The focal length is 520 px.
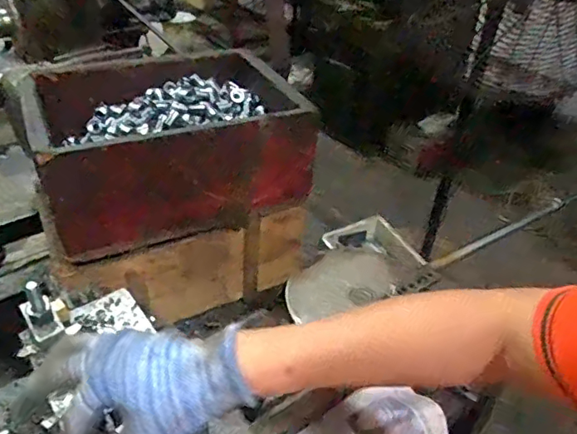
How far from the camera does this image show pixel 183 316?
76.9cm

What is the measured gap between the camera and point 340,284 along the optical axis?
26.41 inches

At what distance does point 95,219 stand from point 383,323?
41.7cm

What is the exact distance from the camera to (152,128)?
2.444 ft

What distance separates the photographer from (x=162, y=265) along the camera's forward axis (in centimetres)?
71.0

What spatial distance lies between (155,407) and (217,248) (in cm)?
43.9

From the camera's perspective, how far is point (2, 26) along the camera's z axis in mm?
1176

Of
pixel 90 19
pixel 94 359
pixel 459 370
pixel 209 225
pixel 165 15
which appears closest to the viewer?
pixel 94 359

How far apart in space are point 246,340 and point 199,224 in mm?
373

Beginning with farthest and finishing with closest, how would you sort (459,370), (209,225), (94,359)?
(209,225)
(459,370)
(94,359)

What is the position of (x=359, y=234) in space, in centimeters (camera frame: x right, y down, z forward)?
(12.8, 3.1, 94.0)

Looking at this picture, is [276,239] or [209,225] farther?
[276,239]

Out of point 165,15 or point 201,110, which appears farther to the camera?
point 165,15

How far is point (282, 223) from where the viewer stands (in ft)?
2.550

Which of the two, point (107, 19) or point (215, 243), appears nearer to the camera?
point (215, 243)

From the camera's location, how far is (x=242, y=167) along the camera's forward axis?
0.674 m

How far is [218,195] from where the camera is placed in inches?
27.32

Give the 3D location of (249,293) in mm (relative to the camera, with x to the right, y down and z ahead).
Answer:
(-62, 122, 829)

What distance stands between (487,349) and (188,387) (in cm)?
20.5

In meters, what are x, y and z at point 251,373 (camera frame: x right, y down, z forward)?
(-0.025, 0.103, 0.343)

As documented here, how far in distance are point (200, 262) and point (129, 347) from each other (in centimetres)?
40.8

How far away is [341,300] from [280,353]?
0.305m

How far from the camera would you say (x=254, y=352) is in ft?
1.154
